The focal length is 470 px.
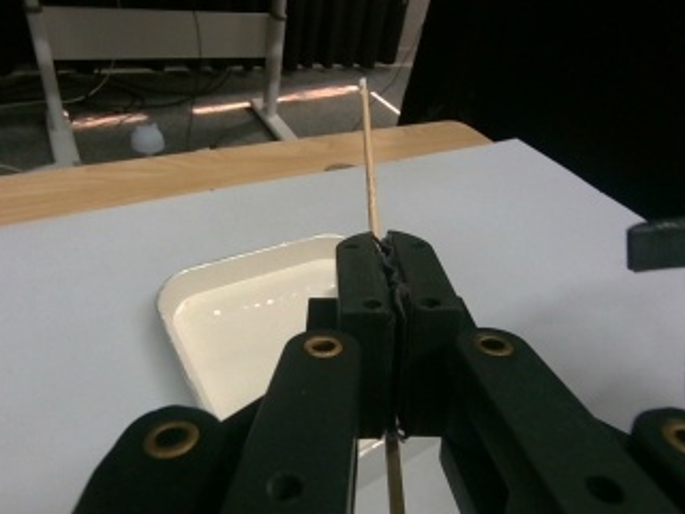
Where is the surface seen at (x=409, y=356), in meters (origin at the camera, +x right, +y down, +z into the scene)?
(0.011, 0.017, 0.080)

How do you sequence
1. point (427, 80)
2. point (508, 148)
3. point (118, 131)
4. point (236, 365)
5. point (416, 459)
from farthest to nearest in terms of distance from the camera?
point (118, 131)
point (427, 80)
point (508, 148)
point (236, 365)
point (416, 459)

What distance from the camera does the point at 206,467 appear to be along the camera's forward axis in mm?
53

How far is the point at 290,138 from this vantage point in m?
1.776

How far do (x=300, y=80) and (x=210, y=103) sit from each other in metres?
0.557

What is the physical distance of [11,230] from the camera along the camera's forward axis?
12.29 inches

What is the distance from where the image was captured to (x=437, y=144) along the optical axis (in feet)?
1.897

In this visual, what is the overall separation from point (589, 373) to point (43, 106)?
1.914 metres

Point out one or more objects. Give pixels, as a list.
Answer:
- skewer [369, 161]

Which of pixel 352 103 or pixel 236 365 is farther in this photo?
pixel 352 103

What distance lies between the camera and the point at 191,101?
1888 mm

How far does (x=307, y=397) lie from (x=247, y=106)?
204.3 centimetres

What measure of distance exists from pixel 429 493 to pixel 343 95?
218.7cm

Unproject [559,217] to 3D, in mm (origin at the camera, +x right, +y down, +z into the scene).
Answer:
(214, -39, 459)

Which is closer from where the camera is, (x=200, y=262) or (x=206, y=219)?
(x=200, y=262)

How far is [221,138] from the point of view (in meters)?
1.714

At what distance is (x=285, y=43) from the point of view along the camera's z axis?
7.318ft

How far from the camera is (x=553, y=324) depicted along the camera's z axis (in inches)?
13.42
